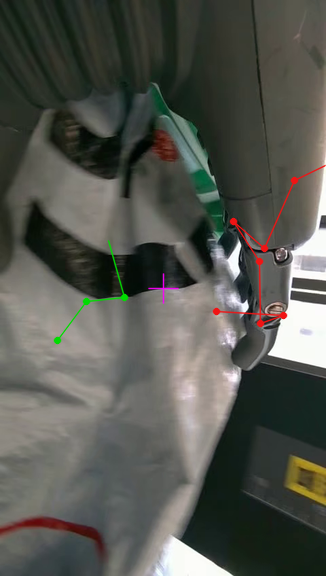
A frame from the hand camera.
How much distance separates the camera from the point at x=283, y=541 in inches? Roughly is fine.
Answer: 8 in
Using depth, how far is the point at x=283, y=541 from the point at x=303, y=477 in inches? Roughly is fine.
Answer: 2 in
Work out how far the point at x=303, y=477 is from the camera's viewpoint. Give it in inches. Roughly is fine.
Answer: 9 in
